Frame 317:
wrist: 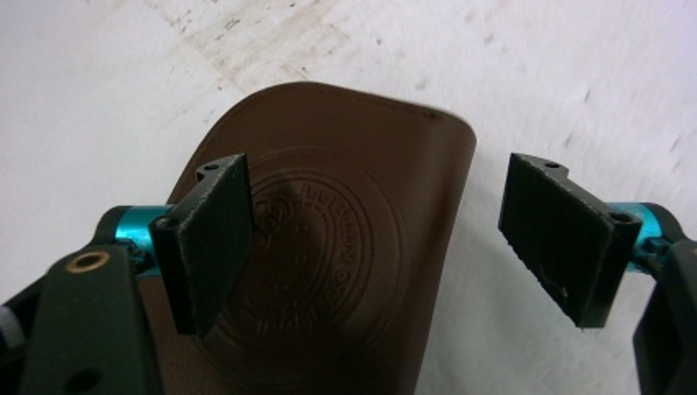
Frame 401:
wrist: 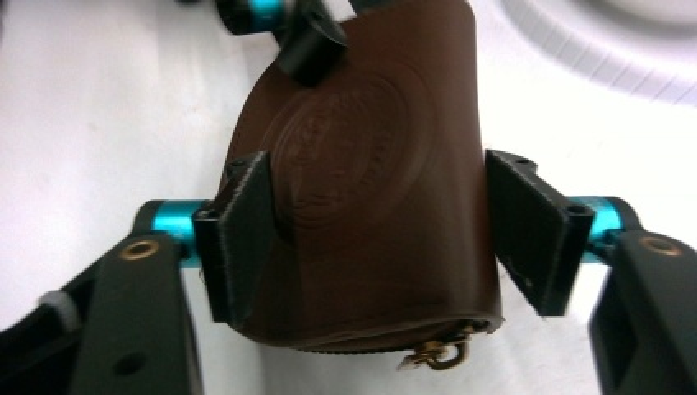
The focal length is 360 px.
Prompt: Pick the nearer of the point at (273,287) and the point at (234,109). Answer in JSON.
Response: {"estimate": "point at (273,287)"}

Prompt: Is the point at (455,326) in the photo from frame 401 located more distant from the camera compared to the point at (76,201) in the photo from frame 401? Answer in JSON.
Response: {"estimate": false}

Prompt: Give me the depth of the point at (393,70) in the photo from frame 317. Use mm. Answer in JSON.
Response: {"estimate_mm": 143}

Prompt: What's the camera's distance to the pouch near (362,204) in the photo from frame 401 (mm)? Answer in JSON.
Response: {"estimate_mm": 82}

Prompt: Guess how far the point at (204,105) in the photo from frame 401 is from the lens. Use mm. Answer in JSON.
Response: {"estimate_mm": 164}

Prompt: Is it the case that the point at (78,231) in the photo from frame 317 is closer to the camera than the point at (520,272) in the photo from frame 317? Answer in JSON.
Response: {"estimate": false}

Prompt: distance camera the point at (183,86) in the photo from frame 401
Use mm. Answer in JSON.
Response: {"estimate_mm": 170}

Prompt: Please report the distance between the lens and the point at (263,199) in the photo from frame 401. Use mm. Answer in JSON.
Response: {"estimate_mm": 86}

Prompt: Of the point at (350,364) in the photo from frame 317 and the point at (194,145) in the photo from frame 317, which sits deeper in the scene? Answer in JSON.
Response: {"estimate": "point at (194,145) in the photo from frame 317"}

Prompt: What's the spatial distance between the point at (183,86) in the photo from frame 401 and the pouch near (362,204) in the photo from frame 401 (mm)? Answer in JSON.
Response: {"estimate_mm": 132}

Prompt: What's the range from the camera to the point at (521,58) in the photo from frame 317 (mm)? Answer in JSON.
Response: {"estimate_mm": 129}

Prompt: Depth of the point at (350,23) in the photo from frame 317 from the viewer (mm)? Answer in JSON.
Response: {"estimate_mm": 160}

